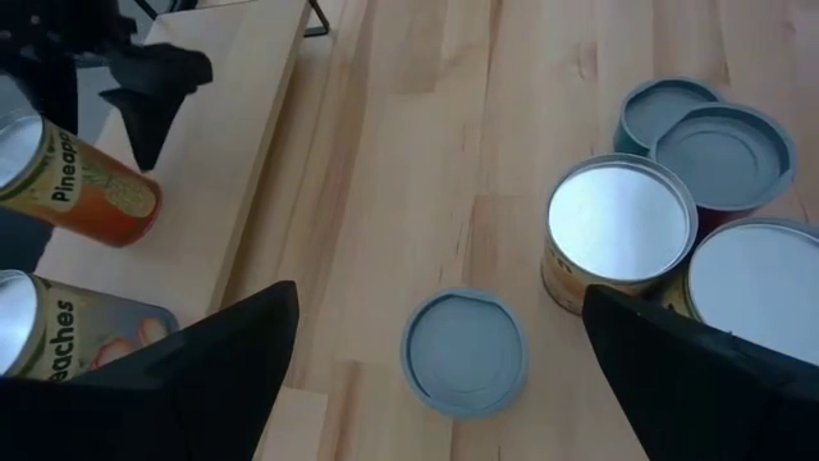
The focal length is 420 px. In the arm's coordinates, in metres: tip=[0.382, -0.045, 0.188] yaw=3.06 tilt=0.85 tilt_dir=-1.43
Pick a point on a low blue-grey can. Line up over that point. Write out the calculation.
Low blue-grey can: at (463, 352)
Going straight down, the gripper lands at: (488, 374)
Offset right in the image ≈ -0.012 m
Offset up in the image ≈ 0.011 m
Image right, in the arm's axes = (cos(yaw), sin(yaw)) = (cos(3.06), sin(3.06)) = (-0.997, 0.082)
Image up, in the arm's axes = (-sin(yaw), cos(yaw)) = (-0.082, -0.997)
Move = offset right × image right + offset up × image up = -0.012 × (-0.997, 0.082) + 0.011 × (-0.082, -0.997) = (0.011, -0.012) m
Goal = tip + move = (0.382, -0.045) + (0.011, -0.012) = (0.393, -0.057) m
Length of the move = √(0.011² + (-0.012)²) = 0.016 m
Lined up before moving (within 0.02 m)? 0.016 < 0.02, so yes
